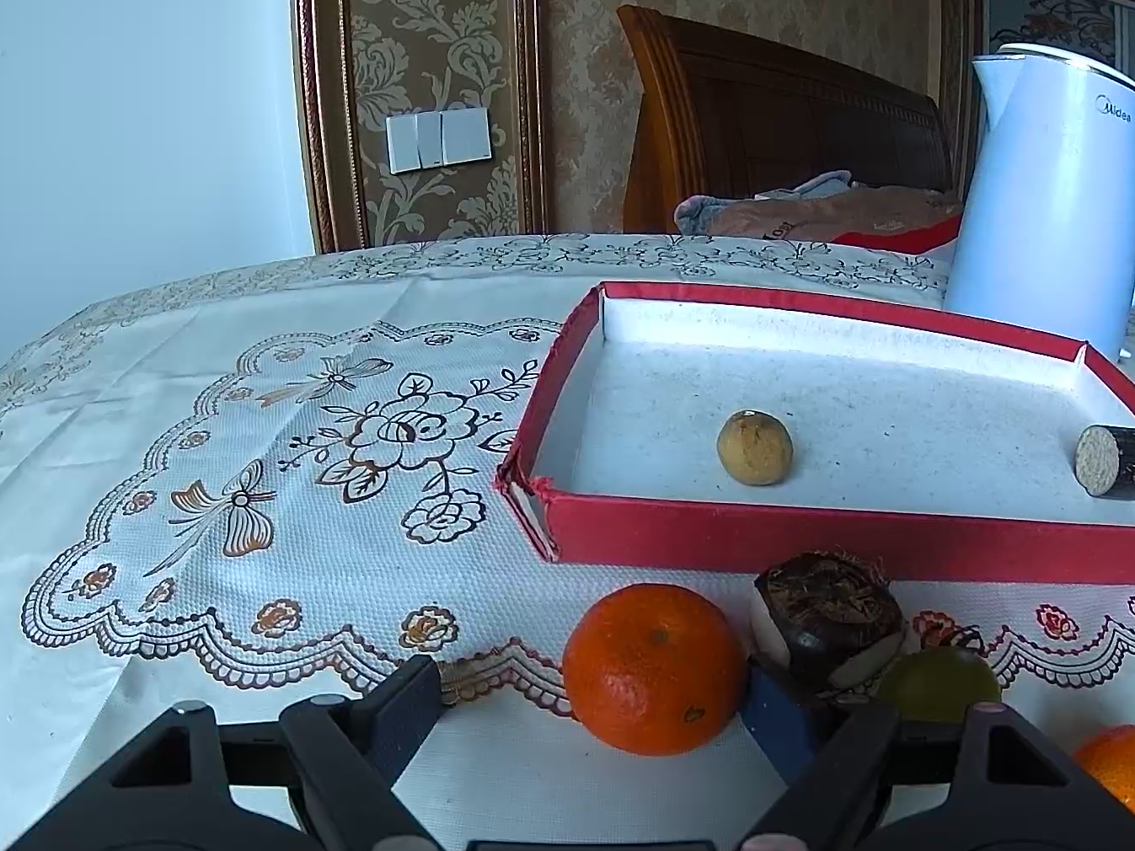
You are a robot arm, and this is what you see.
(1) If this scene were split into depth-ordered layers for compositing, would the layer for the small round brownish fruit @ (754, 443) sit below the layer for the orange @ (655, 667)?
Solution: yes
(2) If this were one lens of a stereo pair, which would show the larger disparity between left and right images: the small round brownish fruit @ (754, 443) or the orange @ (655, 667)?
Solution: the orange
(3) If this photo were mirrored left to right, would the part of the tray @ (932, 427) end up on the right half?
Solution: no
